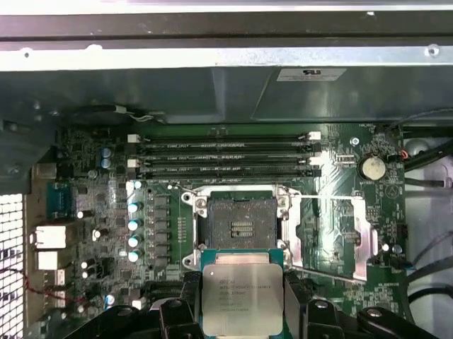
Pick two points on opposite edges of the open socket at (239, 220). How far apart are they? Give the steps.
Physical span ≈ 6.7 cm
Opposite edges: (198, 222), (278, 220)
Apparent span = sqrt((278 - 198)^2 + (222 - 220)^2) = 80 px
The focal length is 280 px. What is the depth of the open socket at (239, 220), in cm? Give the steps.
Depth = focal length * physical span / apparent span = 280 * 6.7 / 80 = 23.4 cm
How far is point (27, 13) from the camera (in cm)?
9.4
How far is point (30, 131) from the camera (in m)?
0.173
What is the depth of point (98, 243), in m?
0.242
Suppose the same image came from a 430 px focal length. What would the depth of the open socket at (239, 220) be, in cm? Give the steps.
Depth = focal length * physical span / apparent span = 430 * 6.7 / 80 = 36.0 cm
